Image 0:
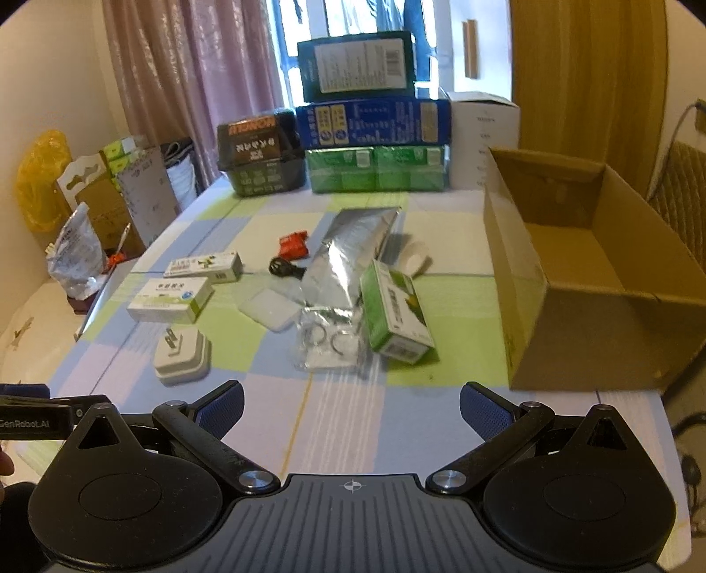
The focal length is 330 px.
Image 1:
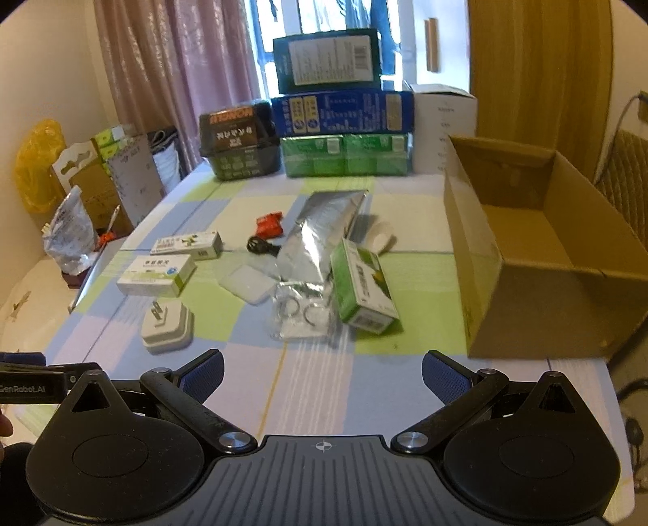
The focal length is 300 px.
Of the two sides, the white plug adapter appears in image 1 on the left.
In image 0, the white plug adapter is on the left.
